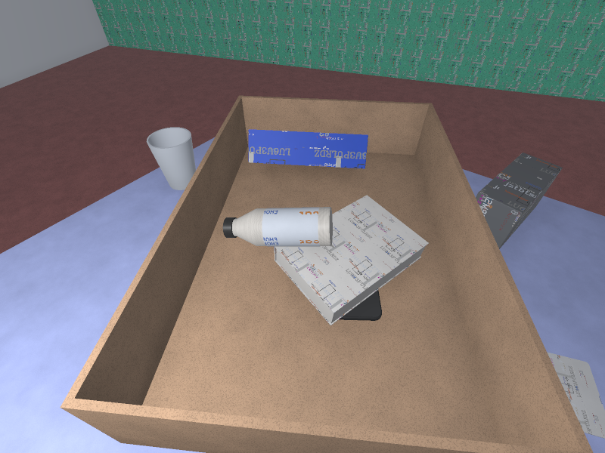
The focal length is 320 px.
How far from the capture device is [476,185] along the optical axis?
650 mm

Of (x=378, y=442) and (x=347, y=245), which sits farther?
(x=347, y=245)

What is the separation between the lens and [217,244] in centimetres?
52.9

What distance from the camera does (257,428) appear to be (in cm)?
23.9

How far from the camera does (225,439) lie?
0.276 m

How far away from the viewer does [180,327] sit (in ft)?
1.390

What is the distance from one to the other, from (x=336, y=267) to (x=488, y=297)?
0.184 m

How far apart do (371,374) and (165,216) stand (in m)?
0.436

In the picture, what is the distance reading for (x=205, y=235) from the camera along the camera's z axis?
51.5cm

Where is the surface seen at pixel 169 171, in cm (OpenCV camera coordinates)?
(-25.2, -10.3, 60.0)

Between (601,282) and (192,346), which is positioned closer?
(192,346)

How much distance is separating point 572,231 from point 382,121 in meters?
0.400

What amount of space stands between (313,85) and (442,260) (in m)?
2.449

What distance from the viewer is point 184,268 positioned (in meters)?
0.445

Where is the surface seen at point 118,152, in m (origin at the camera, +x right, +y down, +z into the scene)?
(-1.092, -0.437, 1.889)

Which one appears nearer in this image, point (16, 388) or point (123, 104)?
point (16, 388)

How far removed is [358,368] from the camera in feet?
1.265
